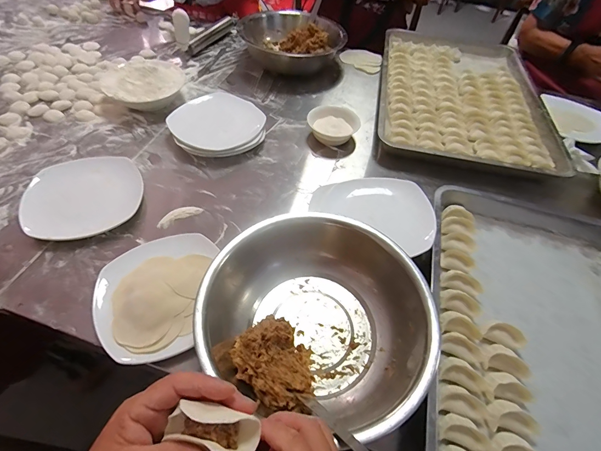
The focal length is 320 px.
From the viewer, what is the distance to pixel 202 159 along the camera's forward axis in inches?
24.93

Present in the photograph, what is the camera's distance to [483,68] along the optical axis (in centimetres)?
88.6

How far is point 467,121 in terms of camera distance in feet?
2.43

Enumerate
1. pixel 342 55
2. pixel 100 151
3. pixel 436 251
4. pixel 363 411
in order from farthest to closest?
1. pixel 342 55
2. pixel 100 151
3. pixel 436 251
4. pixel 363 411

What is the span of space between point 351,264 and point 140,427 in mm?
307

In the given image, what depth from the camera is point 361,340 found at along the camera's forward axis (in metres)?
0.44

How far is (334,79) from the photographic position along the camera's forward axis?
0.89 metres

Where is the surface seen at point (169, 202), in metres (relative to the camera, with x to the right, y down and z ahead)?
(-0.229, -0.040, 0.564)

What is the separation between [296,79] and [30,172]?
0.63 meters

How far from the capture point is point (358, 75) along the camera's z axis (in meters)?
0.88

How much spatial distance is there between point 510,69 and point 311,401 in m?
0.99

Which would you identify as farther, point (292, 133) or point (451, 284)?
point (292, 133)

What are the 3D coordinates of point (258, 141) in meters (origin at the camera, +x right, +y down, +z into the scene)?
(-0.086, -0.170, 0.658)

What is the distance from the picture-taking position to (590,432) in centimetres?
38.5

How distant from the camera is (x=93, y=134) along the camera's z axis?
0.66 metres

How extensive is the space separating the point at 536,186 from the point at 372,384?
1.762 feet

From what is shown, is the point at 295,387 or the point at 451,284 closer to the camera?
the point at 295,387

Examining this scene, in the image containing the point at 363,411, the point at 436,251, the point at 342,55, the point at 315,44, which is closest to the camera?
the point at 363,411

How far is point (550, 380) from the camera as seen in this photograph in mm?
428

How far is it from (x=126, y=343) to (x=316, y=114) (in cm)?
55.0

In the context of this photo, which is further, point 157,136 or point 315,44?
point 315,44

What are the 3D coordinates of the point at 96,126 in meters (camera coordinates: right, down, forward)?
(-0.422, -0.205, 0.671)

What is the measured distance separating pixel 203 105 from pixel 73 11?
0.70 meters
